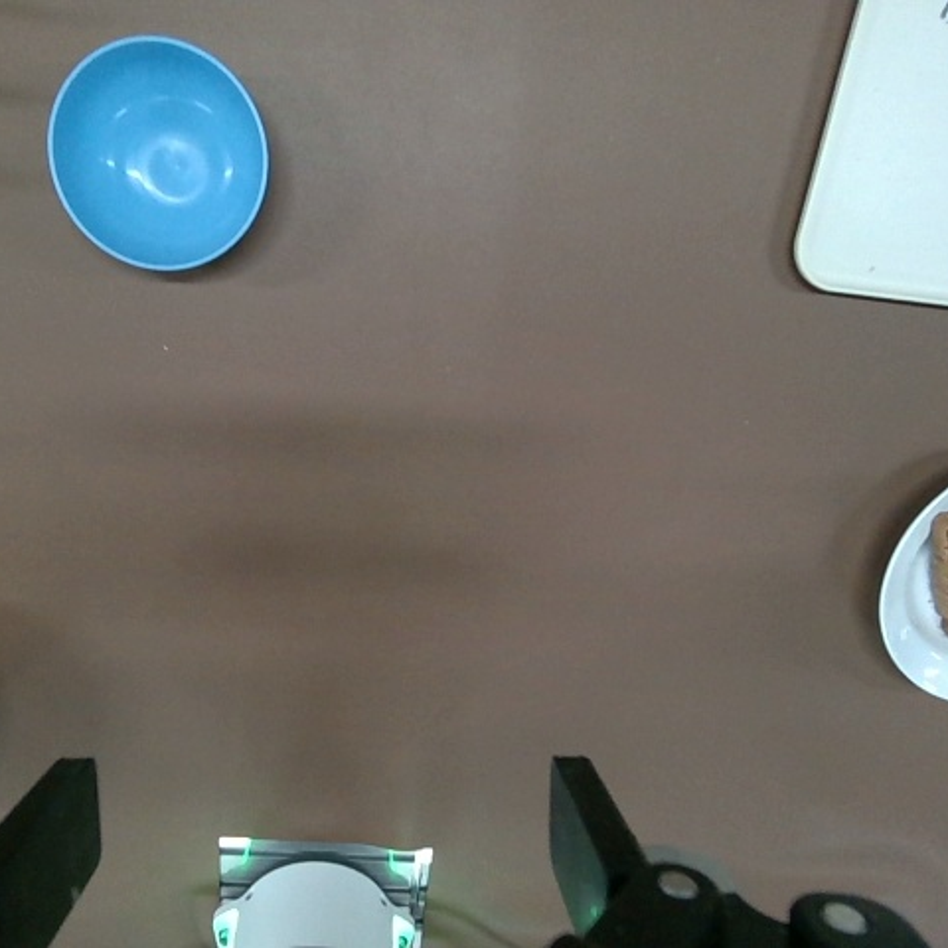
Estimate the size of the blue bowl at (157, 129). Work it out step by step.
True span ≈ 13.4 cm
Edges: (81, 229), (233, 77)
Span in pixels = sqrt((233 - 81)^2 + (229 - 77)^2) = 215 px
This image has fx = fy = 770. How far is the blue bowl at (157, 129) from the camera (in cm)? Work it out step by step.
Distance = focal length * true span / span in pixels = 770 * 13.4 / 215 = 48.0 cm
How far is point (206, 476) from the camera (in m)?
0.584
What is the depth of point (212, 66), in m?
0.459
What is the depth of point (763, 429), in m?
0.585
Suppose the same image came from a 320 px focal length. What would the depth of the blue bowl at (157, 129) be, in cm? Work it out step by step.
Distance = focal length * true span / span in pixels = 320 * 13.4 / 215 = 19.9 cm
